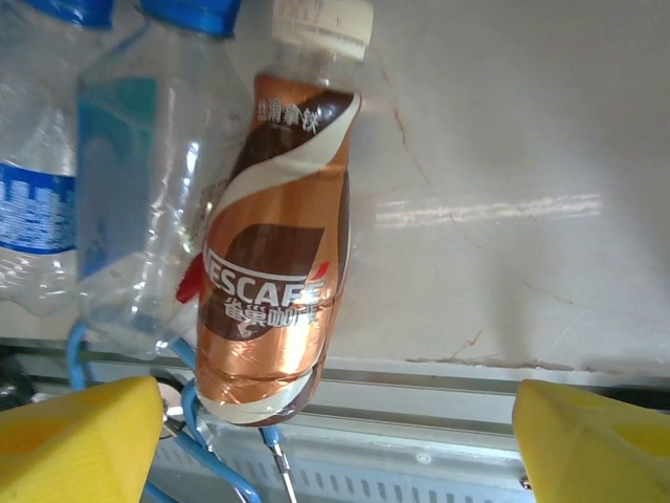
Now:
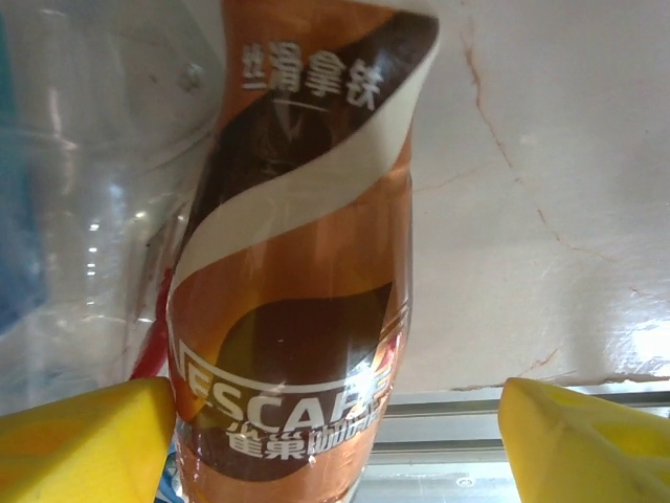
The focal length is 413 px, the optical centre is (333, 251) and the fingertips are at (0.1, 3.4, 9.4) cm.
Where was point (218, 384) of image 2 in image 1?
[224, 270]
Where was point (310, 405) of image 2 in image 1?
[270, 287]
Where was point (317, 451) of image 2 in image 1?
[273, 324]
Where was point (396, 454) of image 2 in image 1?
[366, 423]
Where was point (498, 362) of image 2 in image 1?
[436, 338]
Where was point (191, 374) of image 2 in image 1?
[211, 268]
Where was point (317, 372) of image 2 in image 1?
[275, 267]
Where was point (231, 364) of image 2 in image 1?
[232, 256]
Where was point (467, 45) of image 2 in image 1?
[394, 109]
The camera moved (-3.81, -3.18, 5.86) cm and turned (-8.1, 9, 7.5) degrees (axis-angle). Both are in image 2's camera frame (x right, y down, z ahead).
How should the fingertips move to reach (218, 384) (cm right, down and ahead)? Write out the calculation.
Same point in image 1: (224, 270)
Lens distortion: small
Corrected for the turn = (224, 270) rotated by (8.1, -9, -7.5) degrees = (151, 230)
Shift in y = 230 − 384 = -154 px
Pixels from centre = 230 − 251 = -21 px
Depth = (focal length × move down − pixels from centre × move ahead) / shift = (413 × (-3.18) − (-21) × 5.86) / (-154) = (-1313.34 − (-123.06)) / (-154) = -1190.28 / (-154) = 7.7 cm
Right of the camera = (x − centre x) × depth / focal length = (218 − 333) × 7.7 / 413 = -2.1 cm
Down from the camera = (y − centre y) × depth / focal length = (384 − 251) × 7.7 / 413 = 2.5 cm
Offset = (right, down, depth) − fingertips = (-2.1, 2.5, 7.7) − (0.1, 3.4, 9.4) = (-2.2, -0.9, -1.7) cm
Would closing now pinch that exact spot? maybe
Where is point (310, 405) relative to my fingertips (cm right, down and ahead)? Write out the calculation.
Same point in image 1: (270, 287)
Lens distortion: small
Corrected for the turn = (270, 287) rotated by (8.1, -9, -7.5) degrees = (203, 241)
Shift in y = 241 − 405 = -164 px
Pixels from centre = 241 − 251 = -10 px
Depth = (focal length × move down − pixels from centre × move ahead) / shift = (413 × (-3.18) − (-10) × 5.86) / (-164) = (-1313.34 − (-58.6)) / (-164) = -1254.74 / (-164) = 7.7 cm
Right of the camera = (x − centre x) × depth / focal length = (310 − 333) × 7.7 / 413 = -0.4 cm
Down from the camera = (y − centre y) × depth / focal length = (405 − 251) × 7.7 / 413 = 2.9 cm
Offset = (right, down, depth) − fingertips = (-0.4, 2.9, 7.7) − (0.1, 3.4, 9.4) = (-0.5, -0.5, -1.7) cm
Would closing now pinch that exact spot? maybe
